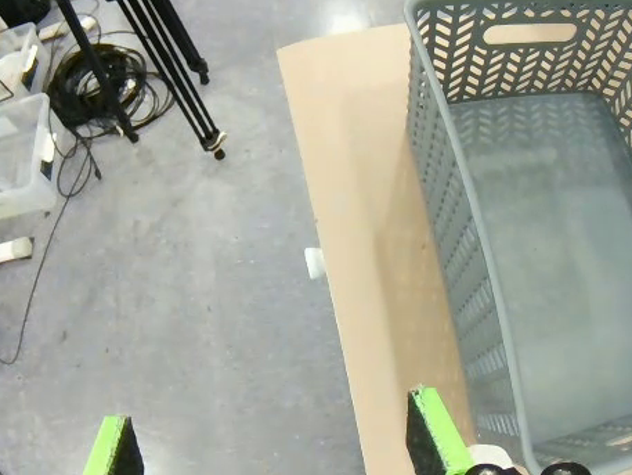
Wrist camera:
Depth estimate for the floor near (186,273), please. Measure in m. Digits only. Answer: 1.319
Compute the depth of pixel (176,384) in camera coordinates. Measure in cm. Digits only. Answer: 121.3
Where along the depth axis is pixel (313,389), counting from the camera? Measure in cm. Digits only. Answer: 118.4
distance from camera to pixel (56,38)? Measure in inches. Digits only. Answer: 68.8
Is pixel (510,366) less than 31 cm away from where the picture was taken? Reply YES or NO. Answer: YES
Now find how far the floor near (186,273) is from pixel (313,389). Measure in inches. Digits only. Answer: 18.2
